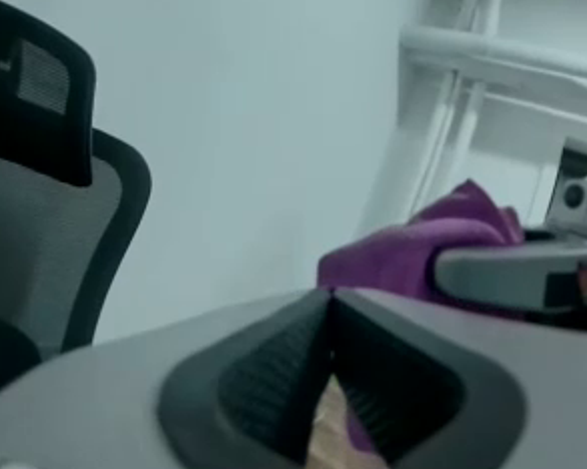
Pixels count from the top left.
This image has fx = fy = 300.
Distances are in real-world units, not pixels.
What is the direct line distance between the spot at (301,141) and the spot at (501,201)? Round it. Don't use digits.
one hundred forty-four centimetres

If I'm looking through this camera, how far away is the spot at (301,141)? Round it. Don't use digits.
one hundred twenty-three centimetres

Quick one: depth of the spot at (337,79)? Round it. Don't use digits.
one hundred twenty-two centimetres

